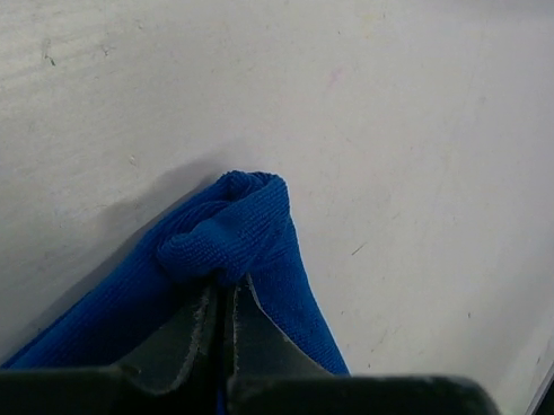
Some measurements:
Prompt: Find the depth of the spot at (x=178, y=215).
(1) 0.144 m (2) 0.239 m
Response: (1)

Prompt: How far is the spot at (x=52, y=290) to the spot at (x=178, y=215)?
(1) 0.044 m (2) 0.077 m (3) 0.134 m (4) 0.234 m
Response: (1)

Prompt: From the camera, how far is the spot at (x=239, y=307)?
(1) 0.108 m (2) 0.057 m (3) 0.030 m (4) 0.016 m
Response: (1)

